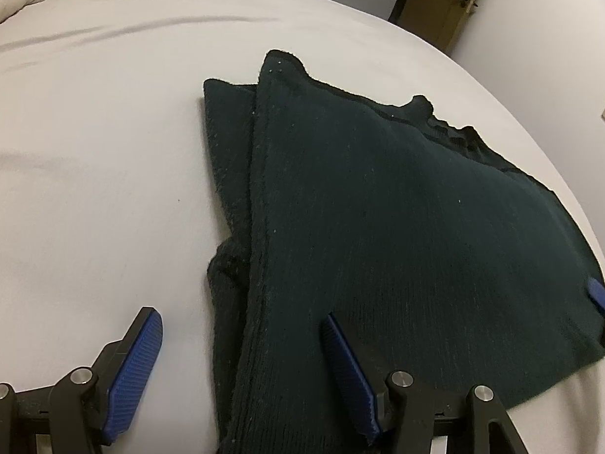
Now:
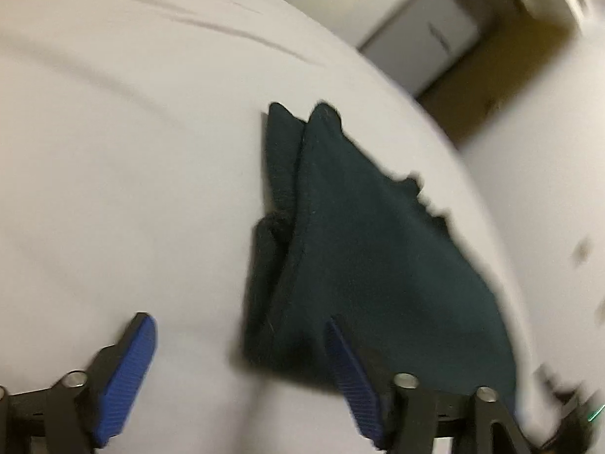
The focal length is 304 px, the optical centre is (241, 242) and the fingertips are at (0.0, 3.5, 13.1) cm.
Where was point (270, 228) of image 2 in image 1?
[223, 271]
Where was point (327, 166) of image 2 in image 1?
[292, 140]
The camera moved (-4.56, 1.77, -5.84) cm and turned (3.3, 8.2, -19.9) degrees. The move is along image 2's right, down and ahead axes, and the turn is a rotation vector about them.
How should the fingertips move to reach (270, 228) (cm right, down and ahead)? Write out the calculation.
In image 1: (223, 271)
Lens distortion: small
With the camera's turn undone = (223, 271) rotated by (-3.3, -8.2, 19.9) degrees = (167, 274)
Parallax in x = 167 - 270 = -103 px
Pixels from centre = 167 - 241 = -74 px
Depth = (focal length · move right - pixels from centre · move ahead) / parallax = (304 · (-4.56) - (-74) · (-5.84)) / (-103) = (-1386.24 - 432.16) / (-103) = -1818.4 / (-103) = 17.7 cm
Right of the camera = (x - centre x) · depth / focal length = (270 - 241) · 17.7 / 304 = 1.7 cm
Down from the camera = (y - centre y) · depth / focal length = (228 - 242) · 17.7 / 304 = -0.8 cm
From the fingertips = (right, down, depth) - fingertips = (1.7, -0.8, 17.7) - (0.0, 3.5, 13.1) = (1.7, -4.3, 4.6) cm
Would the fingertips close on that exact spot? no
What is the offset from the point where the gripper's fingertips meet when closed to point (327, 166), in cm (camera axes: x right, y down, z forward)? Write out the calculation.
In image 1: (292, 140)
Lens distortion: small
With the camera's turn undone = (292, 140) rotated by (-3.3, -8.2, 19.9) degrees = (276, 176)
Parallax in x = 276 - 327 = -51 px
Pixels from centre = 276 - 241 = 35 px
Depth = (focal length · move right - pixels from centre · move ahead) / parallax = (304 · (-4.56) - 35 · (-5.84)) / (-51) = (-1386.24 - (-204.4)) / (-51) = -1181.84 / (-51) = 23.2 cm
Right of the camera ≈ 7.0 cm
Down from the camera ≈ -6.1 cm
From the fingertips = (right, down, depth) - fingertips = (7.0, -6.1, 23.2) - (0.0, 3.5, 13.1) = (7.0, -9.6, 10.1) cm
Would the fingertips close on that exact spot? no
